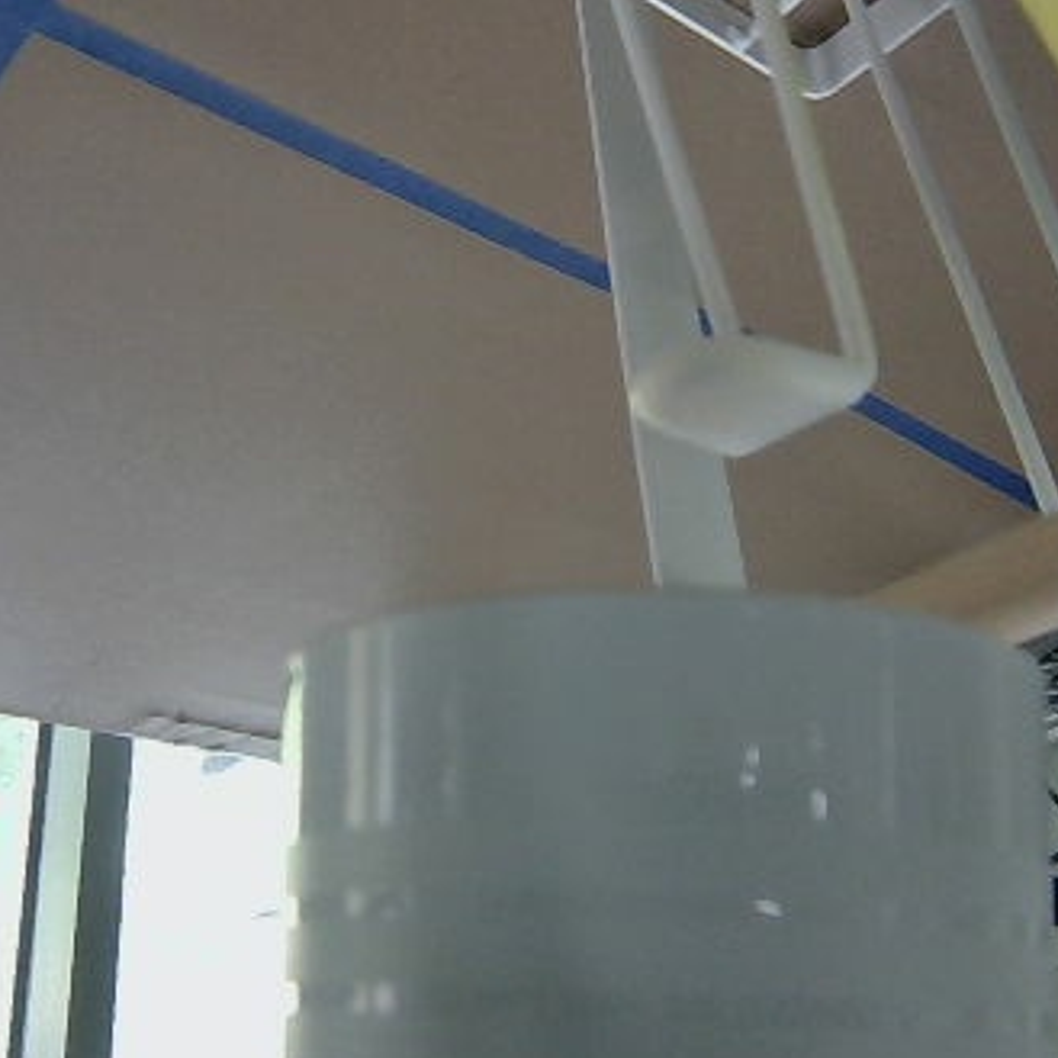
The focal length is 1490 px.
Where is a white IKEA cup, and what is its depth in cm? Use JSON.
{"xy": [667, 908], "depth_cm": 9.8}
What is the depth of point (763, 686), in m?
0.101
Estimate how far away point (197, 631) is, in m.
0.600
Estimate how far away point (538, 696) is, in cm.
10.2
